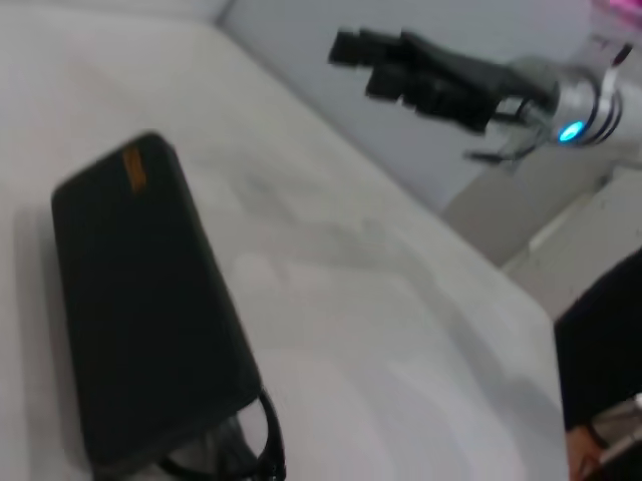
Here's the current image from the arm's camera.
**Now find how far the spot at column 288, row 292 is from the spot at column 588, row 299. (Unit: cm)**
About 84.8 centimetres

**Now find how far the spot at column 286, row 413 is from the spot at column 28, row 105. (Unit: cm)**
About 26.7 centimetres

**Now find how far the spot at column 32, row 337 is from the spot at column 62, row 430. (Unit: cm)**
About 4.8 centimetres

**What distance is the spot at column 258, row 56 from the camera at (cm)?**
About 85.4 centimetres

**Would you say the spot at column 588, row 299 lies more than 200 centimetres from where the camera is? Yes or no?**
No

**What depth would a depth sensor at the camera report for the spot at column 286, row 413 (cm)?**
About 34.1 centimetres

